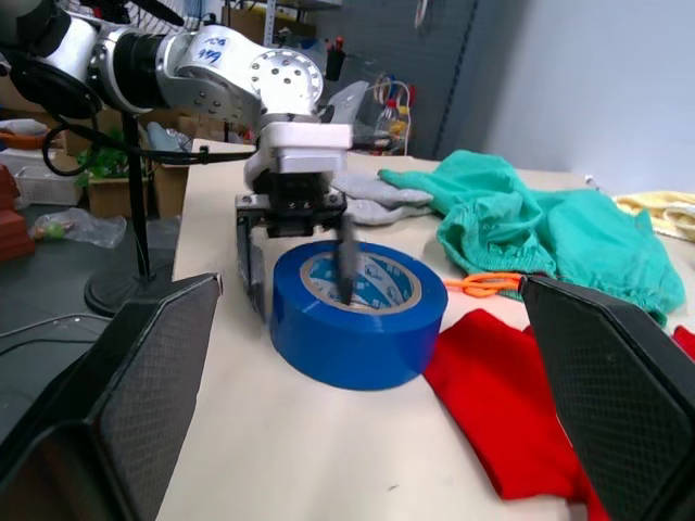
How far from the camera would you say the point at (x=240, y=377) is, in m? ~0.247 meters
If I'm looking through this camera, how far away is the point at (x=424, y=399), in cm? ~25.0 centimeters
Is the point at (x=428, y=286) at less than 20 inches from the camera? yes
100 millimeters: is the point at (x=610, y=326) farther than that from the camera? no
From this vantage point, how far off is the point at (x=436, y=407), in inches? ~9.7 inches
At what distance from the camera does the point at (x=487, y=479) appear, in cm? ~20.6 centimeters
